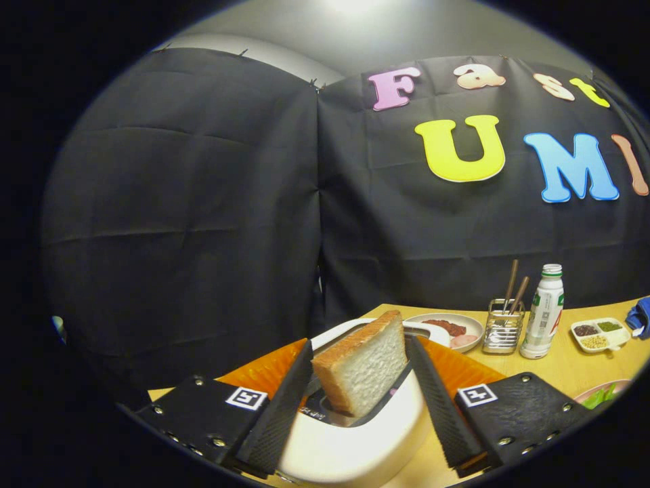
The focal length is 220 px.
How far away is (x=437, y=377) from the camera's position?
0.075 meters

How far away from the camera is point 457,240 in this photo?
61.5cm

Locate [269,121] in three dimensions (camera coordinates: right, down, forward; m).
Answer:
(-0.263, -0.592, 0.790)

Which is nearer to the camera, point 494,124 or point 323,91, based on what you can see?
point 494,124

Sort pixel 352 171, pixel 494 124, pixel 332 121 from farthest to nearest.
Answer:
pixel 332 121 → pixel 352 171 → pixel 494 124

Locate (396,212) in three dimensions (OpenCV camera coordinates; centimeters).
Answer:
(24.9, -13.0, 74.8)

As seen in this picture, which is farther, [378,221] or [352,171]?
[352,171]

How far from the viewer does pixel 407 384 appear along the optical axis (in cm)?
10.5

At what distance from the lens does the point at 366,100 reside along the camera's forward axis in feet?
2.699

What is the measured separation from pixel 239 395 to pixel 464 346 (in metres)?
0.415

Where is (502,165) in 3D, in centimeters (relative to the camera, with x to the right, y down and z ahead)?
(55.4, -30.6, 50.1)

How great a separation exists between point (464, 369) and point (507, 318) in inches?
13.64

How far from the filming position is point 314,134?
957 mm

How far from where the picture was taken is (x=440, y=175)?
0.645 metres

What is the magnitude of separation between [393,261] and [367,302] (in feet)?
0.741

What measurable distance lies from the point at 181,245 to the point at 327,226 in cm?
59.3

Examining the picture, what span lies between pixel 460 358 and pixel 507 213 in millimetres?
667

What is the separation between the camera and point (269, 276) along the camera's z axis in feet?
2.528

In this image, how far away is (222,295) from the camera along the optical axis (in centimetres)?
64.9

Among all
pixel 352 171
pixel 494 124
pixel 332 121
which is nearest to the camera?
pixel 494 124

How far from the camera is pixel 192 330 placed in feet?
1.839

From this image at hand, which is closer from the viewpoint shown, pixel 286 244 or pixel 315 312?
pixel 286 244

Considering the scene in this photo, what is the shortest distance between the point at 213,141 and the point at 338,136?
1.802ft
